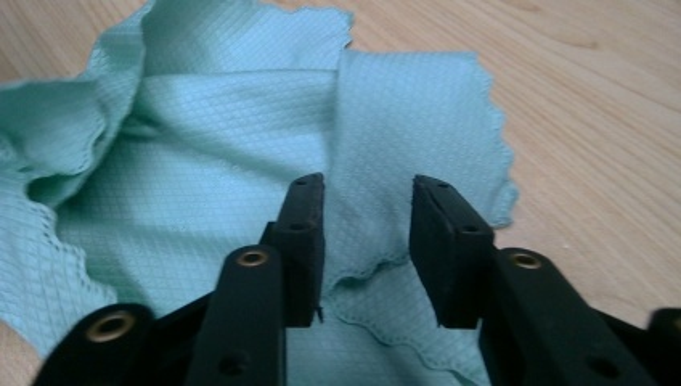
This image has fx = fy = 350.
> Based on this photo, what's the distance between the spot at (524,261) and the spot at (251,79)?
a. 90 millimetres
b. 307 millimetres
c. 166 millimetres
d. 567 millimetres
a
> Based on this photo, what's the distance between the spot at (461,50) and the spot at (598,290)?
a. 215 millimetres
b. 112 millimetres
b
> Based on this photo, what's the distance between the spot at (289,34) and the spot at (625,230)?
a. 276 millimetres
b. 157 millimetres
b
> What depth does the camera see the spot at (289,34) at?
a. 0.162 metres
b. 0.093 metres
a
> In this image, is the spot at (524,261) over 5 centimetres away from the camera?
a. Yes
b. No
a
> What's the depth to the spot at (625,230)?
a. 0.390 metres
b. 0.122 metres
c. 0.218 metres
b
